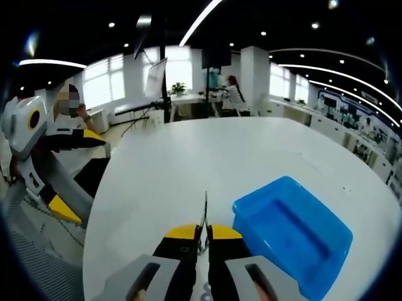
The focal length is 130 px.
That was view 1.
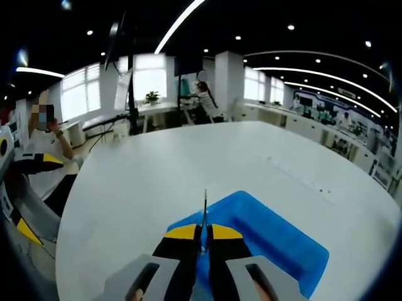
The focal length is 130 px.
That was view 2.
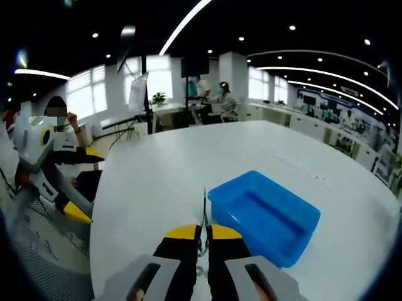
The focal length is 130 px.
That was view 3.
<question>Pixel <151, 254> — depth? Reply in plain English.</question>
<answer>Relative to the camera, pixel <151, 254> sits at a depth of 0.5 feet.</answer>
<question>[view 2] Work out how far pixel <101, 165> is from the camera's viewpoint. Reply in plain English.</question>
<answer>The estimated depth of pixel <101, 165> from the camera is 1.1 feet.</answer>
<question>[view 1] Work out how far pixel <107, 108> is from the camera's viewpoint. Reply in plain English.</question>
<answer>In camera coordinates, pixel <107, 108> has a depth of 10.6 feet.</answer>
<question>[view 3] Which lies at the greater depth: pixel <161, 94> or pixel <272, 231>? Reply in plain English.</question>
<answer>Looking at pixel <161, 94> and pixel <272, 231>, the one further back is pixel <161, 94>.</answer>
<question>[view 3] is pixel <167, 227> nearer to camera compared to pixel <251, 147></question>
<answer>Yes</answer>
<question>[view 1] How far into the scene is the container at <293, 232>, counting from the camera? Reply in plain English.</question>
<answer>The container at <293, 232> has a depth from the camera of 0.5 feet.</answer>
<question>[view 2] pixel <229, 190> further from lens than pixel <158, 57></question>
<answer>No</answer>
